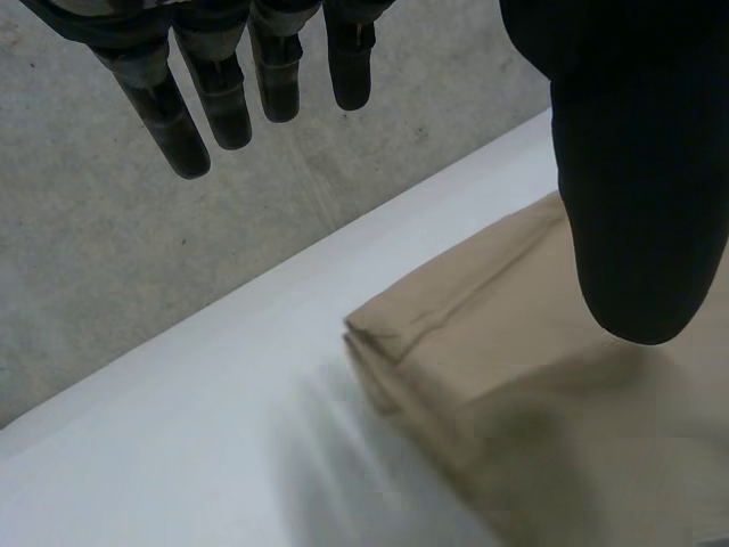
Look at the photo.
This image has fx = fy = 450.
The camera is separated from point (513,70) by 0.795m.
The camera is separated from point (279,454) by 0.275m.
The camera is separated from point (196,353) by 0.505m.
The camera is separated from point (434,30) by 0.726m.
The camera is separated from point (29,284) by 0.586m.
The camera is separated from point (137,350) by 0.634m.
